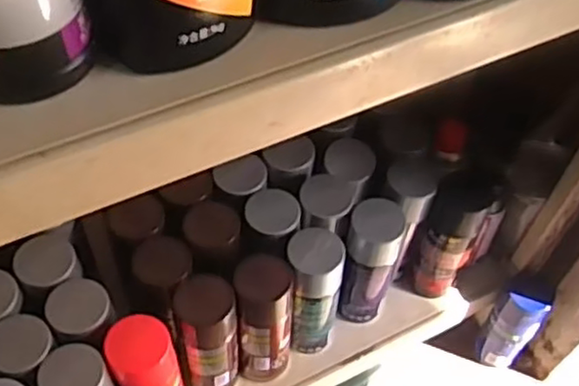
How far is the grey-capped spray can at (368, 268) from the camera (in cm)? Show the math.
Opposite edges: (385, 198), (353, 323)
Real size ≈ 15.6 cm
Size in the image = √((385 − 353)² + (323 − 198)²) = 129 px
Focal length ≈ 680 px
Distance from the camera = focal length × real size ÷ size in the image = 680 × 15.6 ÷ 129 = 82.2 cm
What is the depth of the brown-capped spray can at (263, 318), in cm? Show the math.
Opposite edges: (262, 252), (262, 382)
Real size ≈ 15.0 cm
Size in the image = 382 − 252 = 130 px
Distance from the camera = focal length × real size ÷ size in the image = 680 × 15.0 ÷ 130 = 78.5 cm
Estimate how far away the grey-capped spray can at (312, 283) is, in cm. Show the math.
Opposite edges: (315, 227), (315, 354)
Real size ≈ 14.9 cm
Size in the image = 354 − 227 = 127 px
Distance from the camera = focal length × real size ÷ size in the image = 680 × 14.9 ÷ 127 = 79.8 cm
